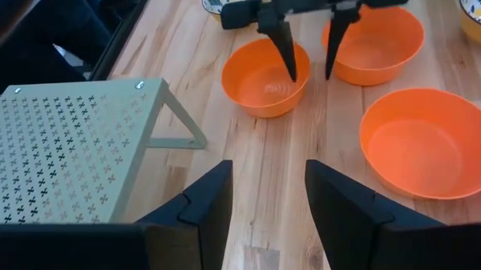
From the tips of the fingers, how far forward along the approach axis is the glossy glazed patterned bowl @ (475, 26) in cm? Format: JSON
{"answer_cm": 21.8}
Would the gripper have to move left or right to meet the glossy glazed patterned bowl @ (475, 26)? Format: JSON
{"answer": "right"}
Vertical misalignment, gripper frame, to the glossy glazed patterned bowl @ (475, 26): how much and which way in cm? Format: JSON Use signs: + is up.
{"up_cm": 6.5}
